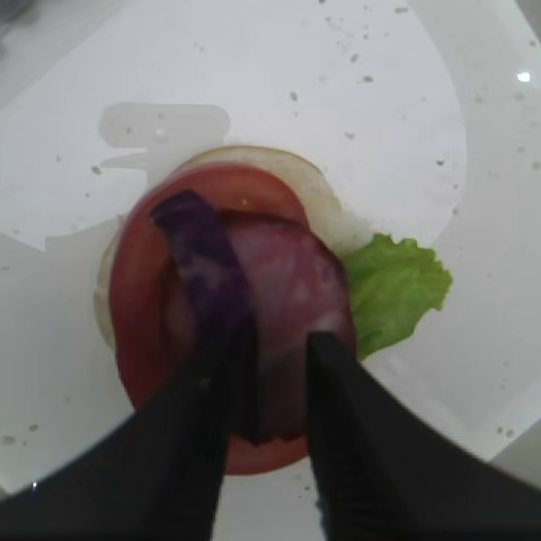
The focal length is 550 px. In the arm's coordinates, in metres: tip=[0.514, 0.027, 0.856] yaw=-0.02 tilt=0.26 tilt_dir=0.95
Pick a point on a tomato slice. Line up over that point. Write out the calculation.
Tomato slice: pixel (233, 186)
Going straight down, the gripper lands at: (256, 337)
Offset right in the image ≈ -0.004 m
Offset up in the image ≈ 0.039 m
Image right, in the arm's axes = (cos(yaw), sin(yaw)) = (cos(-0.02), sin(-0.02)) = (1.000, -0.020)
Image up, in the arm's axes = (-sin(yaw), cos(yaw)) = (0.020, 1.000)
Move = offset right × image right + offset up × image up = -0.004 × (1.000, -0.020) + 0.039 × (0.020, 1.000) = (-0.003, 0.039) m
New position = tip + move = (0.514, 0.027) + (-0.003, 0.039) = (0.511, 0.066) m
Distance to move = √((-0.003)² + 0.039²) = 0.039 m
Lined up to begin with (within 0.02 m)? 0.039 ≥ 0.02, so no
